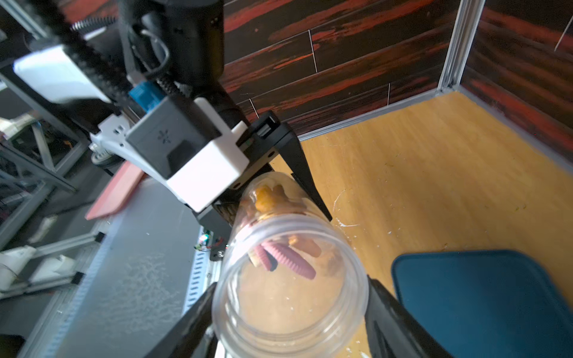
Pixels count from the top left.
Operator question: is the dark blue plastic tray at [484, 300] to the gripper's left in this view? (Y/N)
N

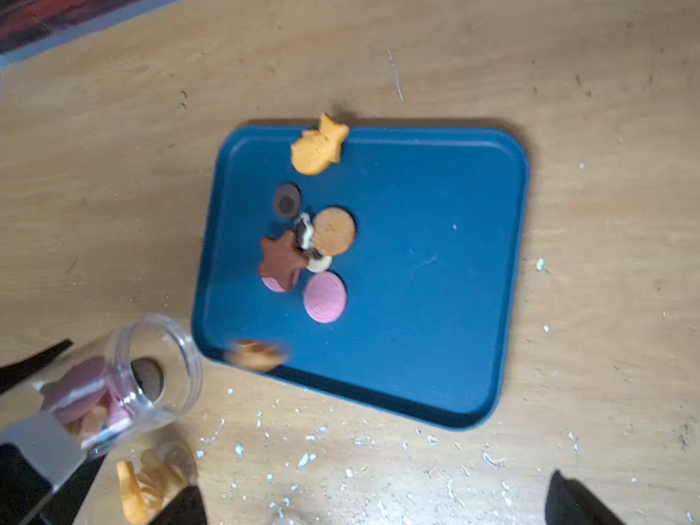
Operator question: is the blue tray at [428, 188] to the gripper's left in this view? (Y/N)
N

